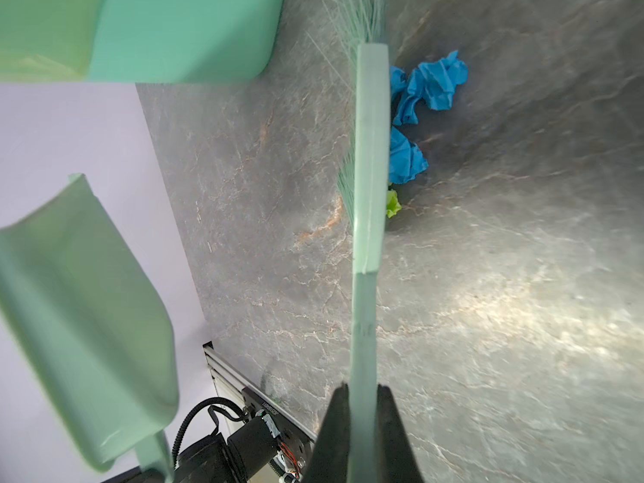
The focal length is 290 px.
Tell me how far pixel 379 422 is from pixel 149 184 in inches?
26.71

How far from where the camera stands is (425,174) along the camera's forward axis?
0.16 metres

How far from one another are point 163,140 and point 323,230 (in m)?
0.43

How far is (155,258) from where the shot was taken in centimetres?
66.1

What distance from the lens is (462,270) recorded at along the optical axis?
159 mm

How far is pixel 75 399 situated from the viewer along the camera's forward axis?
0.441 ft

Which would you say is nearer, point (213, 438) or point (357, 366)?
point (357, 366)

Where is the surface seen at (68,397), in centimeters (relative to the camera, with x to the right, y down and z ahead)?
(-10.1, 5.9, 13.4)

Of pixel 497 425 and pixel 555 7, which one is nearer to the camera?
pixel 555 7

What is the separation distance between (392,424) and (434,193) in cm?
12.1

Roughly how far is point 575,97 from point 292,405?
437 millimetres

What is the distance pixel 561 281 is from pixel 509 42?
0.337 ft

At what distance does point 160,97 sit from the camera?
0.49 m

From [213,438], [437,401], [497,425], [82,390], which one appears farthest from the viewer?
[213,438]

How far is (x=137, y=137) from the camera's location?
2.016ft

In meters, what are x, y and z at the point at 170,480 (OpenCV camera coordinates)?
(-0.103, 0.156, 0.220)

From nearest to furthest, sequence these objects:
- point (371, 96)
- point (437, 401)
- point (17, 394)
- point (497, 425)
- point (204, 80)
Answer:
point (371, 96), point (497, 425), point (437, 401), point (204, 80), point (17, 394)

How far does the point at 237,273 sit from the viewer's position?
0.44 metres

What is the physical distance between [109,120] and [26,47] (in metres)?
0.52

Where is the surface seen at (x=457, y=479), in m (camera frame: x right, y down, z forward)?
(0.101, 0.165, 0.204)

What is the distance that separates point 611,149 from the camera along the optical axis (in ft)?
0.32

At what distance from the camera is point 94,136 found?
597 millimetres

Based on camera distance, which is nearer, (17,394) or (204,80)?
(204,80)
